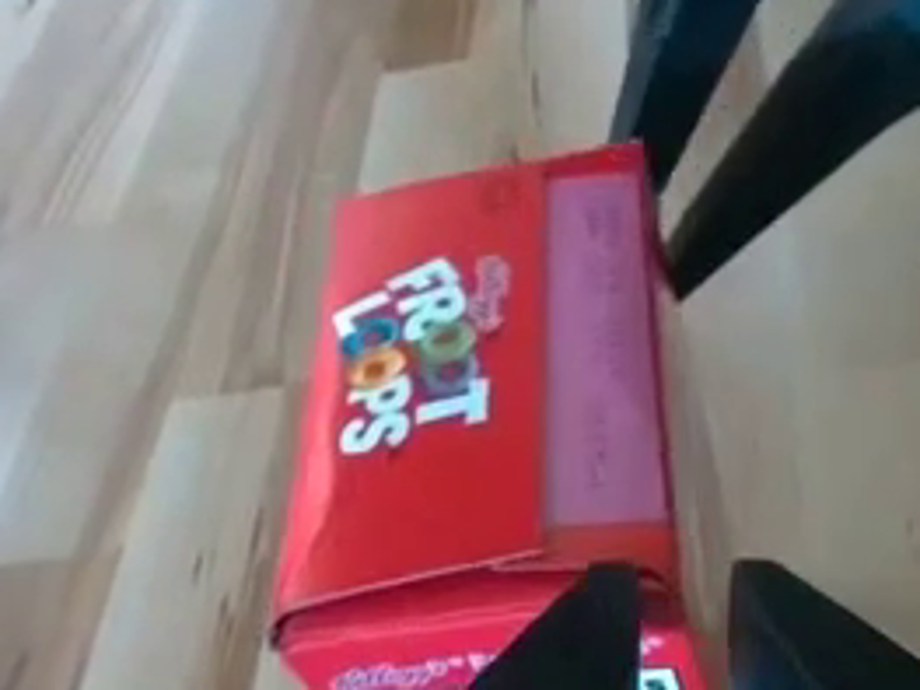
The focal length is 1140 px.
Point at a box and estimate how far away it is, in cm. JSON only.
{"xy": [484, 422], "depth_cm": 12.3}
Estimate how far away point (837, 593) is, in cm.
23.7
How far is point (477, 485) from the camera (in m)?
0.118
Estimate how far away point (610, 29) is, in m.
0.388
